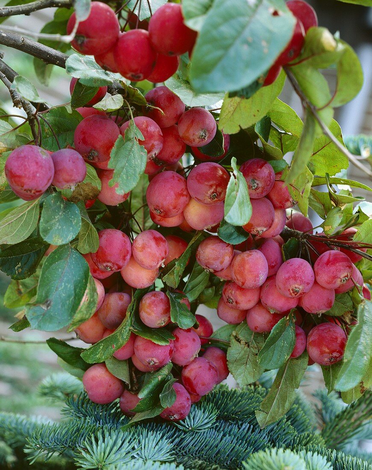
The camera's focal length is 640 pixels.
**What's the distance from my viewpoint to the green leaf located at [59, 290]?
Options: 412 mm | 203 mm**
412 mm

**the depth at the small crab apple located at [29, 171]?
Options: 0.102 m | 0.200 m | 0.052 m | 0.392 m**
0.392 m

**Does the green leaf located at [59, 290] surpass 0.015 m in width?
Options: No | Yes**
Yes

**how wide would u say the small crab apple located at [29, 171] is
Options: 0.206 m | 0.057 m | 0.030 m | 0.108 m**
0.030 m

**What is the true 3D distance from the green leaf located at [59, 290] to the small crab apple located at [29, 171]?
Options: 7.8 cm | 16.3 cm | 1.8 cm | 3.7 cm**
7.8 cm

